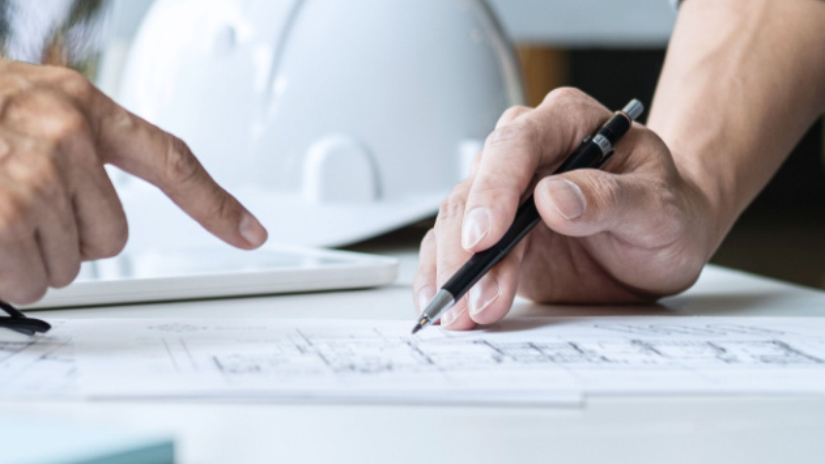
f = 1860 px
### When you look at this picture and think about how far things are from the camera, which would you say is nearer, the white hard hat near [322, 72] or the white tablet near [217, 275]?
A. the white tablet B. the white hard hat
A. the white tablet

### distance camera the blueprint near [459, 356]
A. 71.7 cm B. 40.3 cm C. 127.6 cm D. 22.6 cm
A. 71.7 cm

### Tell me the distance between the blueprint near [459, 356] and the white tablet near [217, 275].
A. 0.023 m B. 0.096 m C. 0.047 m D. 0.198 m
D. 0.198 m

